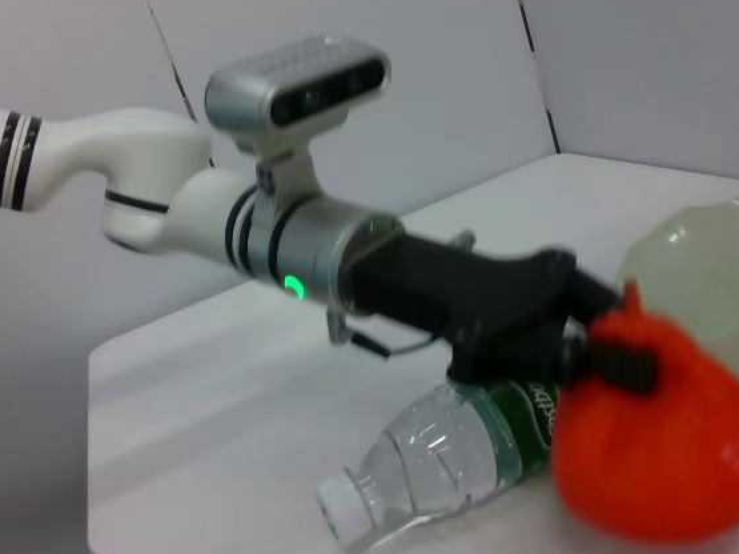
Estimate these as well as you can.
how wide would u say the bottle near (446, 453) is
Give it in meters. -> 0.057m
So how long's the bottle near (446, 453)? Give it in meters. -> 0.114m
distance from camera to the plate near (711, 253)? Give it in meters. -> 0.526m
Distance of the bottle near (446, 453) from the lens? Give it in meters. -> 0.397m
